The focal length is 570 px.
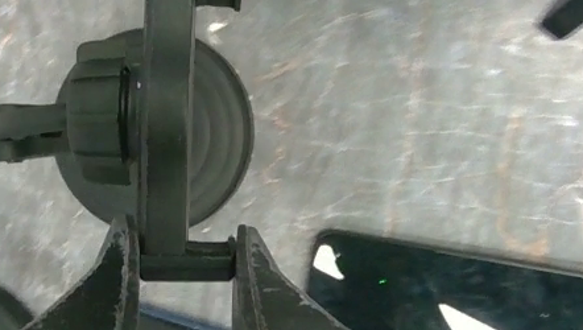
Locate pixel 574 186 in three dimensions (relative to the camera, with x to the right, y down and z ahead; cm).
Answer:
(13.6, 1.1, 29.9)

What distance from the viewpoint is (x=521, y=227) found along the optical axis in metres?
0.303

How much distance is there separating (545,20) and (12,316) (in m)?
0.314

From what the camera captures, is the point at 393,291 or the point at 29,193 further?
the point at 29,193

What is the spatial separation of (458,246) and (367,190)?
5.3 centimetres

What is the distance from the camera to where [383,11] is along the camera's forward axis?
11.74 inches

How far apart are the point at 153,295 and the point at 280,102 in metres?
0.222

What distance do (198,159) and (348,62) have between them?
0.304ft

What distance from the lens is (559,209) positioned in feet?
0.987

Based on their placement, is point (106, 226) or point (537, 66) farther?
point (106, 226)

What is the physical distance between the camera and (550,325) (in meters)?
0.299

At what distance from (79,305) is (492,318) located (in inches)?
10.26

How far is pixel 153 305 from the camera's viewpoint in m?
0.089

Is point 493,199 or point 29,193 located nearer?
point 493,199

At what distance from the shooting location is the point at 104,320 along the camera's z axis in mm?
82

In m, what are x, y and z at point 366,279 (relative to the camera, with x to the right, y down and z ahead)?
(0.038, 0.060, 0.307)

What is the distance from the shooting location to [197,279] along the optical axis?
10.2 cm

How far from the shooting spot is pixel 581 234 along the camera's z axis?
0.301m

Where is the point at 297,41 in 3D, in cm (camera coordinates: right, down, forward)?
(0.2, -6.5, 30.4)

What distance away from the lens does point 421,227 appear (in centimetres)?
30.8

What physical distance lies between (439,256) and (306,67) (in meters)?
0.118
